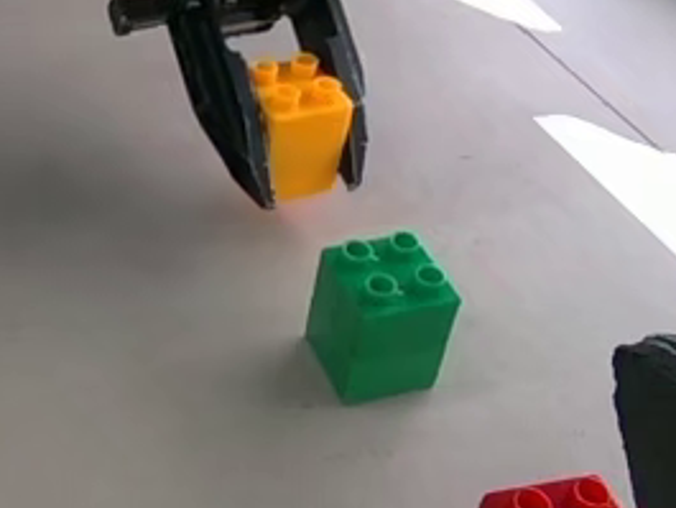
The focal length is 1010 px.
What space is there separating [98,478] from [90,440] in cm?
1.3

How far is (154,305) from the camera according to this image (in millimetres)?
308

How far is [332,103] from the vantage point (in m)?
0.327

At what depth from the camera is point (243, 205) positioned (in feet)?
1.151

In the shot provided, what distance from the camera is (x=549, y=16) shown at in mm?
491

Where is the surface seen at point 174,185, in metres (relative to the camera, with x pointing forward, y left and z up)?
(0.353, 0.058, 0.024)

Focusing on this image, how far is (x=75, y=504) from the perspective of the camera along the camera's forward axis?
0.819 feet

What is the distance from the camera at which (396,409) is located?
0.290 m

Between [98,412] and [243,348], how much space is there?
4.9 cm

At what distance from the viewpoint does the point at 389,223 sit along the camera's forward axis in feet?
1.161

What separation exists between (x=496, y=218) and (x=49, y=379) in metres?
0.168

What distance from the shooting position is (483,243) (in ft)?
1.158

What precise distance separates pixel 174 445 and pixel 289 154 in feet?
0.348

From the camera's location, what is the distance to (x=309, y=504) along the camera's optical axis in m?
0.262

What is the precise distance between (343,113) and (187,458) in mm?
124

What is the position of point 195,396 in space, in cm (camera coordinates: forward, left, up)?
(28.4, 4.1, -4.1)

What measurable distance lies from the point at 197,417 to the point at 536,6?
0.305 meters

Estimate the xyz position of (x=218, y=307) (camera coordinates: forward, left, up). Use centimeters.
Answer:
(31.1, 3.8, -1.7)
